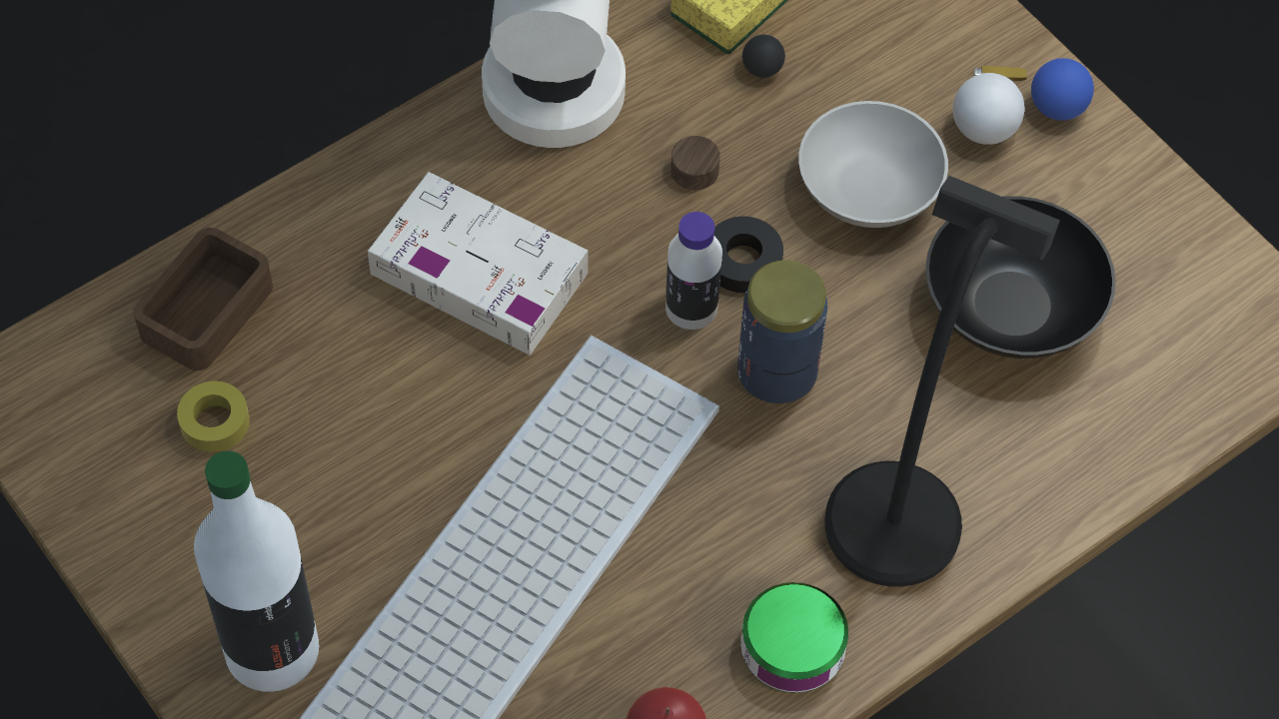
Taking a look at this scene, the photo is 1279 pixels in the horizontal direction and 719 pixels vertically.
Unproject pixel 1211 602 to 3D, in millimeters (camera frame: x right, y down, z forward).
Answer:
(647, 275, 2858)

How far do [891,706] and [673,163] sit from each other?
80.1 cm

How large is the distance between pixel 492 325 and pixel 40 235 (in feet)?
3.602

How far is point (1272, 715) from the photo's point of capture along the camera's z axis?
278.8cm

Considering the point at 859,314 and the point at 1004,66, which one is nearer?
the point at 859,314

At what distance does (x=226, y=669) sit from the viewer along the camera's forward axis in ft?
6.662

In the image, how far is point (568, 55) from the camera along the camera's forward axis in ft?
7.216

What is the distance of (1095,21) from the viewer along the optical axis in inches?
129.53

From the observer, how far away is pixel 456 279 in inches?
85.90

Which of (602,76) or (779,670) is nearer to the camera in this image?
(779,670)

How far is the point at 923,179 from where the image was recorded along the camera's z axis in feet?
7.469

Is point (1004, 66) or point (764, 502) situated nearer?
point (764, 502)

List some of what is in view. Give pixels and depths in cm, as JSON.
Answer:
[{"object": "box", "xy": [479, 263], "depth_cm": 219.1}, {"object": "can", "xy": [794, 637], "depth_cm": 201.6}]

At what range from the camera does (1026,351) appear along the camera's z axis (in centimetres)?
218.4

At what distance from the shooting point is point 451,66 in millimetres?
3234

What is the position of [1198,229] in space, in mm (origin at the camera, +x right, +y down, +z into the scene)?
(502, -117, 2269)

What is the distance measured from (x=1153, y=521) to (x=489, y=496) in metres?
1.087

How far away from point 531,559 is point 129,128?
131.8 cm
